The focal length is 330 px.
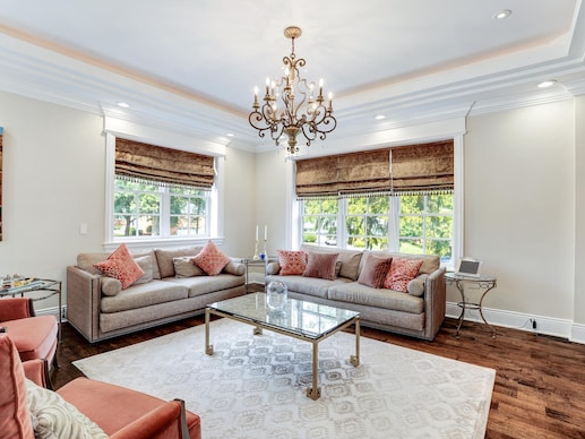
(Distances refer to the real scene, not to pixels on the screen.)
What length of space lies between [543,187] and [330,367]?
308 centimetres

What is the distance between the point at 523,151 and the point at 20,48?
17.2 ft

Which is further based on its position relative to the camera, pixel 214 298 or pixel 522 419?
pixel 214 298

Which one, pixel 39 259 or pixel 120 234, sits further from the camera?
pixel 120 234

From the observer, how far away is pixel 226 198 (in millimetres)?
5778

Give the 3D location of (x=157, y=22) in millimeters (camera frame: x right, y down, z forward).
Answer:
(-1132, -1658, 2789)

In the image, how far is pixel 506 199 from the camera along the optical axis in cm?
389

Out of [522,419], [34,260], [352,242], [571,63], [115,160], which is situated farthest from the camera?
[352,242]

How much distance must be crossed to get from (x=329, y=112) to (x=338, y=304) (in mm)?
2312

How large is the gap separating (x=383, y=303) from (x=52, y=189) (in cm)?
399

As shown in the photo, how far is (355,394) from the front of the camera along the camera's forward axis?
241cm

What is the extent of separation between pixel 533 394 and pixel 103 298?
3876mm

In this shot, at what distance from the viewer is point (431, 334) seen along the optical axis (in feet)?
11.2

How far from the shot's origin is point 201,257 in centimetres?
463

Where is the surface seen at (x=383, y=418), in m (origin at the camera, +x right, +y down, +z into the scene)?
(0.59, 1.30, 2.14)

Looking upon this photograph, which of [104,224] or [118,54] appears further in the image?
[104,224]

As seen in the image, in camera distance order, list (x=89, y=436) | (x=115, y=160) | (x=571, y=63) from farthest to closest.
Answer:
(x=115, y=160)
(x=571, y=63)
(x=89, y=436)

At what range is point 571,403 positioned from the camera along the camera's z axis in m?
2.32

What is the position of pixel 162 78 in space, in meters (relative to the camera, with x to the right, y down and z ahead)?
(-1.54, -1.67, 3.92)

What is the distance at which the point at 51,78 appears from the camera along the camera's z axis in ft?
11.3

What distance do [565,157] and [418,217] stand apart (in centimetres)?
172

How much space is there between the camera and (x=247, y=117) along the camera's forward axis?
5.17m

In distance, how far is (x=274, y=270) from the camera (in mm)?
4875
